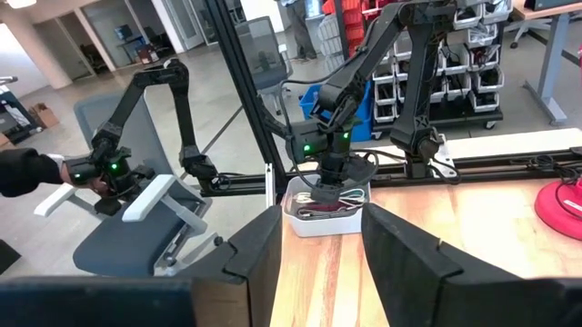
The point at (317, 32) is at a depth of 2.690 meters.
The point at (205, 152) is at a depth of 3.196 meters.
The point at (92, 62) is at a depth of 5.599 meters.
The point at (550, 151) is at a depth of 0.662 meters.
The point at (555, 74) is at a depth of 2.125 meters.
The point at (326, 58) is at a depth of 2.797 meters.
